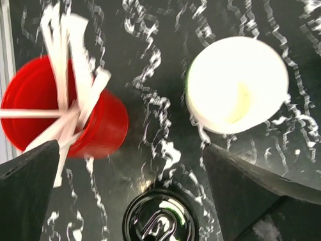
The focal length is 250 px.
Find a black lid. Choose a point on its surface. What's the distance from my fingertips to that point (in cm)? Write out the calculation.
Where the fingertips would meet: at (132, 148), depth ≈ 14.9 cm
Black lid: at (160, 230), depth ≈ 29.7 cm
Forward = object depth − fingertip depth = 29.7 − 14.9 = 14.8 cm
Right of the fingertips ≈ 3.2 cm
Down from the fingertips ≈ 11.7 cm
Straight-line distance = √(forward² + right² + down²) = √(14.8² + 3.2² + 11.7²) = 19.1 cm
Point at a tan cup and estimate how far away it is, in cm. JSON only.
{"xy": [237, 85], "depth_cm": 23.3}
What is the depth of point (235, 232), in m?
0.104
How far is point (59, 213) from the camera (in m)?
0.387
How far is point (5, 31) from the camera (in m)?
0.466
